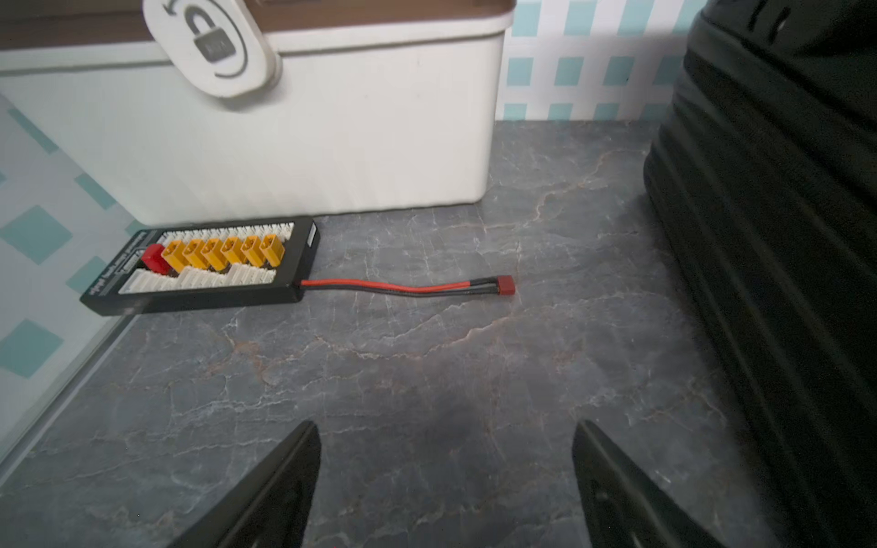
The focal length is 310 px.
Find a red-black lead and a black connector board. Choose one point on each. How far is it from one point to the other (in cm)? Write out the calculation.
Red-black lead: at (409, 287), depth ≈ 20.9 cm
Black connector board: at (204, 265), depth ≈ 22.0 cm
Difference in the image plane ≈ 14.9 cm
Depth difference = 22.0 − 20.9 = 1.1 cm
Straight-line distance = √(difference in the image plane² + depth difference²) = √(14.9² + 1.1²) = 14.9 cm
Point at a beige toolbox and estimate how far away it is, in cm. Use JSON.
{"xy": [332, 142], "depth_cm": 21.6}
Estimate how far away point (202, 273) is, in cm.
21.3
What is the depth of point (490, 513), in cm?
13.6
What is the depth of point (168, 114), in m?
0.196
